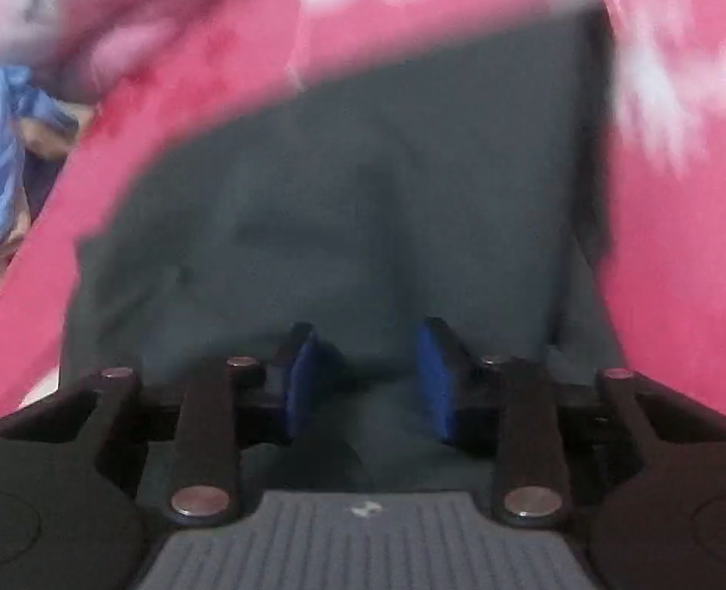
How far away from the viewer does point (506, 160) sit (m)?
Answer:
0.140 m
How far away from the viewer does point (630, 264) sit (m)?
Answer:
0.141 m
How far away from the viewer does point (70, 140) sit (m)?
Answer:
0.621 m
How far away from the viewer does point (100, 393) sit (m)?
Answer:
0.083 m
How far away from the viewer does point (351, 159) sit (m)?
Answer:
0.163 m
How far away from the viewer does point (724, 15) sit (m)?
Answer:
0.165 m
